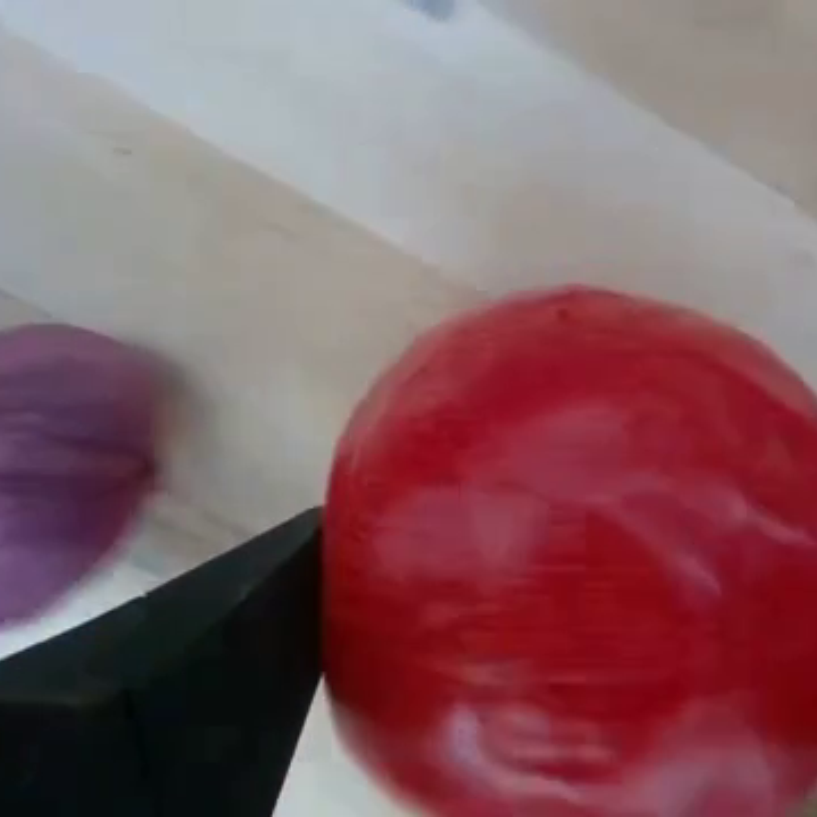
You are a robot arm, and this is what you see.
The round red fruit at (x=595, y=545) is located 1.3 in from the end effector's fingertips.
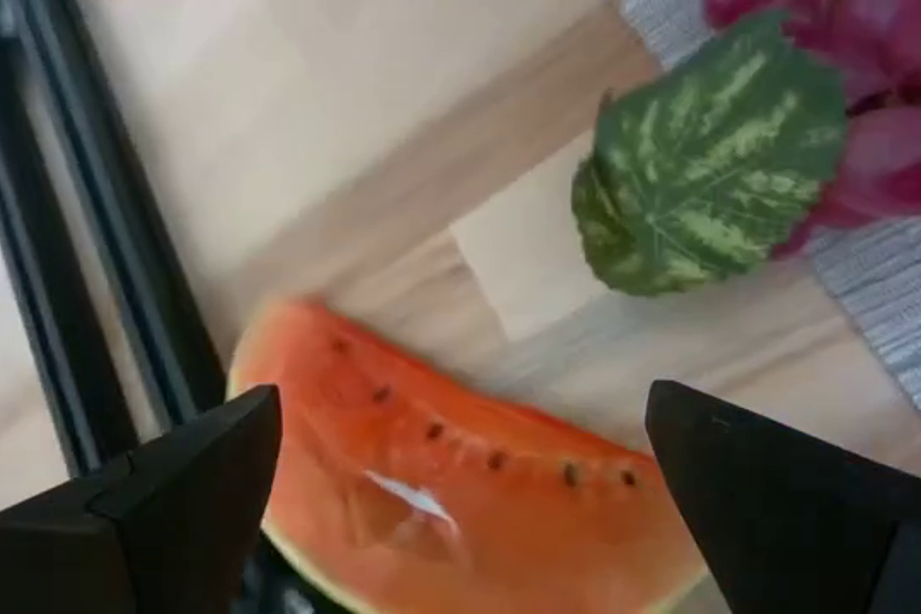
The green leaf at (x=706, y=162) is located 2.6 in from the end effector's fingertips.
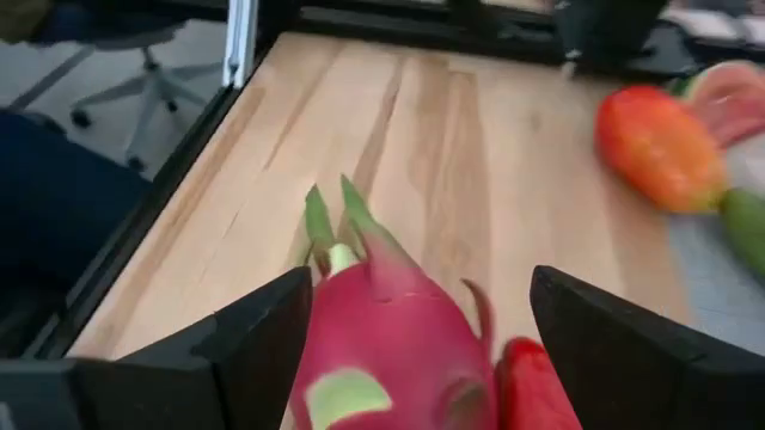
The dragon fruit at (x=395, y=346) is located 2.0 in from the end effector's fingertips.
